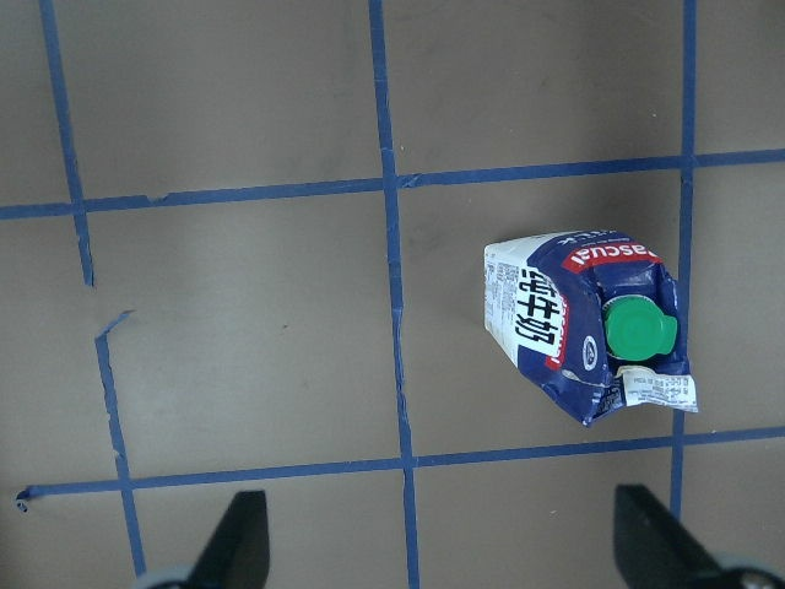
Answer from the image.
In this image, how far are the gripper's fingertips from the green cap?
roughly 165 mm

